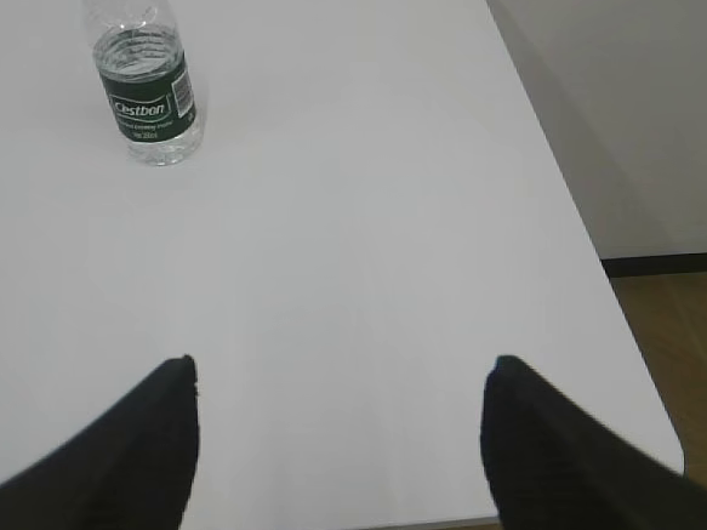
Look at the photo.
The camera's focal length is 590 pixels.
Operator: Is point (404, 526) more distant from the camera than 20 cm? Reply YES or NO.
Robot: YES
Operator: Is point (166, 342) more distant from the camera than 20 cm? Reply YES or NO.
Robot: YES
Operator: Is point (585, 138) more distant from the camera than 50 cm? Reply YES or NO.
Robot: YES
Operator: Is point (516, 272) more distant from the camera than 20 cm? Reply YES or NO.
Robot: YES
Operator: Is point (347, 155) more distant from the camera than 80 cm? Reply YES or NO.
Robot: NO
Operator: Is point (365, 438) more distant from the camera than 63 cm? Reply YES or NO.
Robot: NO
